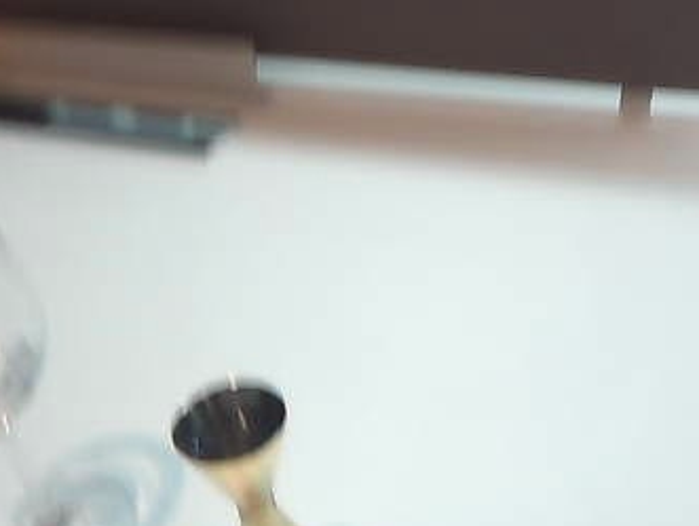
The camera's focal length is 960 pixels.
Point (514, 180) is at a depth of 0.69 meters.
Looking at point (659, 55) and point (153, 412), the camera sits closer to point (153, 412).
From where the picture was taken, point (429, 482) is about 0.48 meters away.
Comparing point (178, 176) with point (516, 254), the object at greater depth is point (178, 176).
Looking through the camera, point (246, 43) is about 0.82 meters away.
